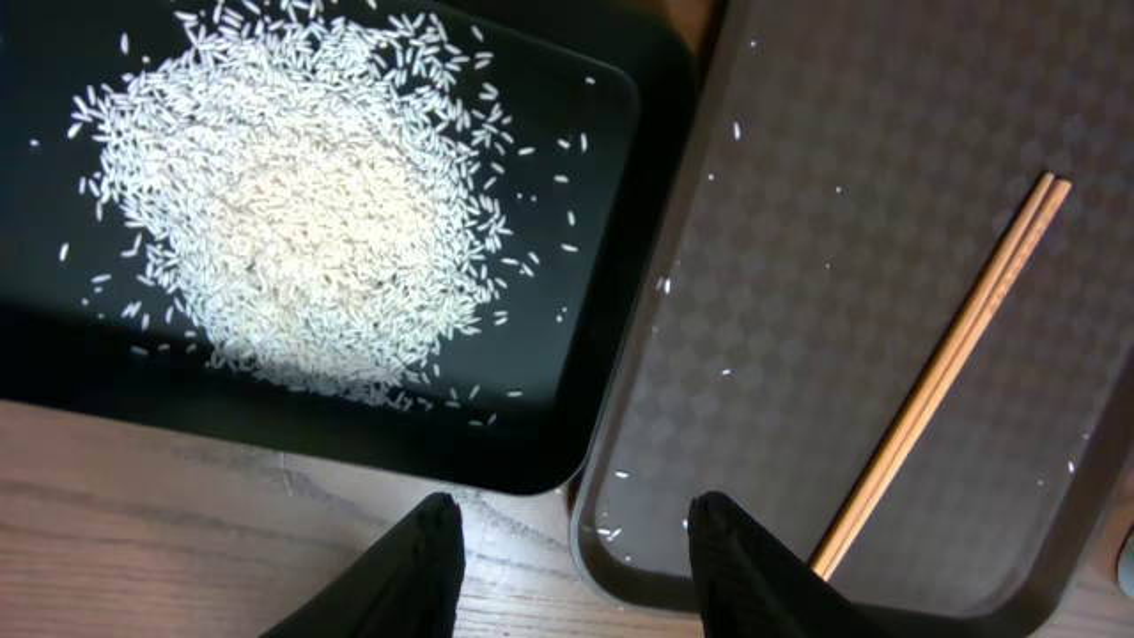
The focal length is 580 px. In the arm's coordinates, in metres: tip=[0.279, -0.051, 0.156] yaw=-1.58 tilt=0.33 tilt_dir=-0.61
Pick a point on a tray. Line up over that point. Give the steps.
Tray: pixel (892, 114)
Going straight down, the gripper lands at: (499, 328)
Error right in the image ≈ 0.180 m
Error up in the image ≈ 0.097 m
Image right, in the arm's axes = (cos(yaw), sin(yaw)) = (cos(-1.58), sin(-1.58)) = (-0.009, -1.000)
Image up, in the arm's axes = (-sin(yaw), cos(yaw)) = (1.000, -0.009)
Move = error right × image right + error up × image up = 0.180 × (-0.009, -1.000) + 0.097 × (1.000, -0.009) = (0.095, -0.181) m
Goal = tip + move = (0.279, -0.051) + (0.095, -0.181) = (0.374, -0.232) m
Length of the move = √(0.095² + (-0.181)²) = 0.204 m
Lined up before the move (within 0.02 m)? 0.204 ≥ 0.02, so no
